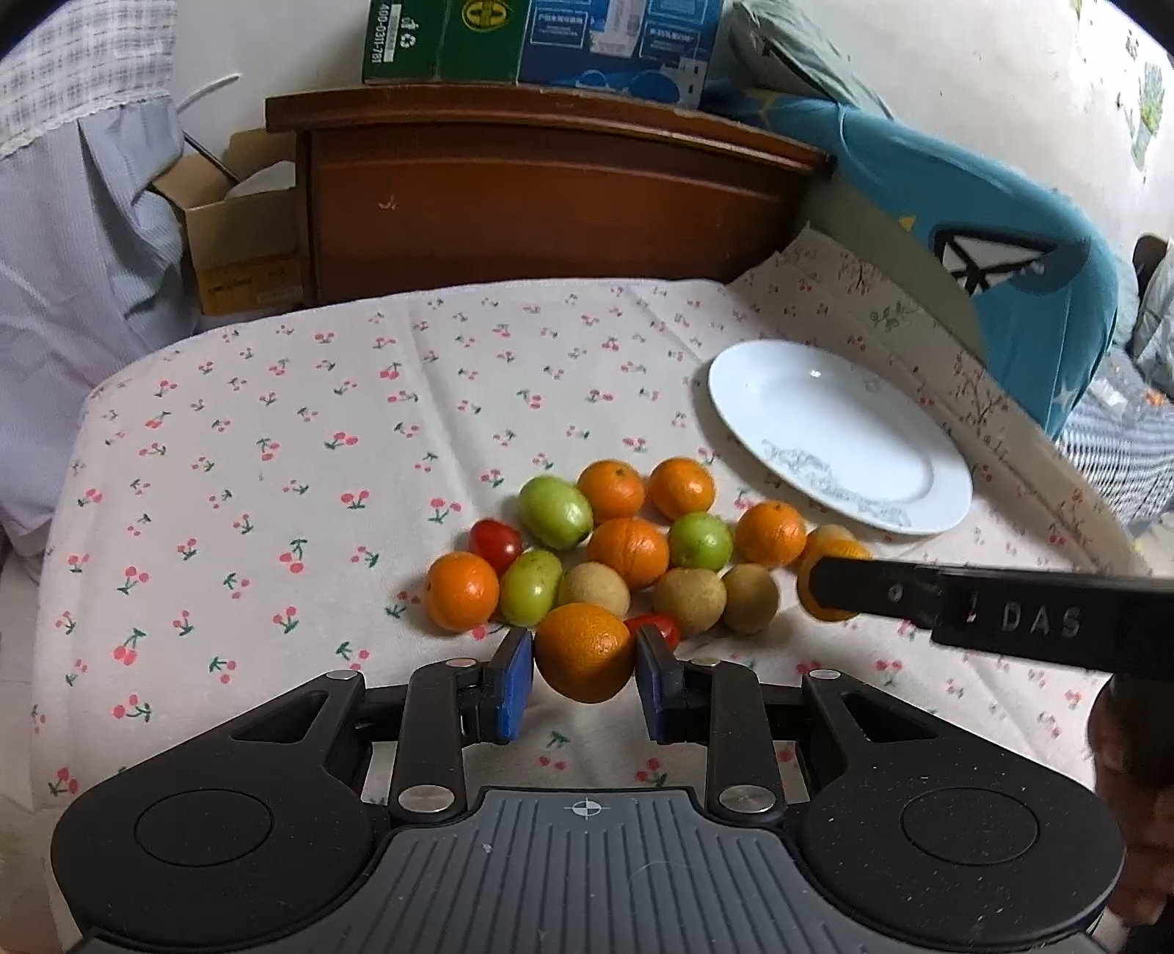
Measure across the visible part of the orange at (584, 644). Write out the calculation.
True size: about 2.7 cm
Opposite edges: (581, 702), (587, 604)
Apparent size = sqrt((587 - 581)^2 + (702 - 604)^2) = 98 px
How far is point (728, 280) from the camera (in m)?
0.498
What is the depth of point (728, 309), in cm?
45.9
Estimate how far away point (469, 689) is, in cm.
10.3
